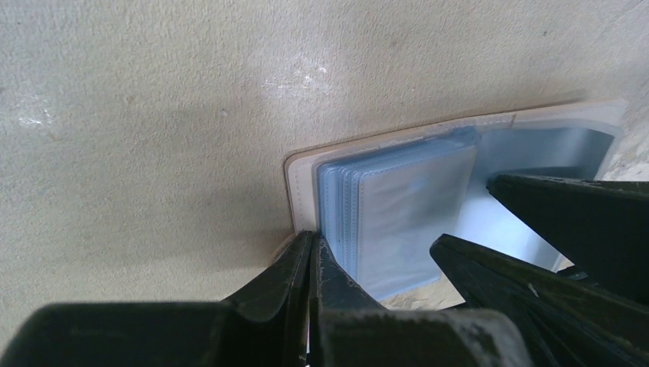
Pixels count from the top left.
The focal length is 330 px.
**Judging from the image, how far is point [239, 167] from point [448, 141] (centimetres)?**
about 8.7 cm

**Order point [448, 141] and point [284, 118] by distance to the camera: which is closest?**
point [284, 118]

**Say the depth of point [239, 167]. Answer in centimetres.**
about 12.0 cm

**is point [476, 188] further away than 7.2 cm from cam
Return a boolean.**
true

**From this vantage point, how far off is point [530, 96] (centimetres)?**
about 15.0 cm

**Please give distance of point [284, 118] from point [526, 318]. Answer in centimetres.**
about 10.4 cm

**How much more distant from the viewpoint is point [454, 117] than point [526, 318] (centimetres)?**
about 3.6 cm

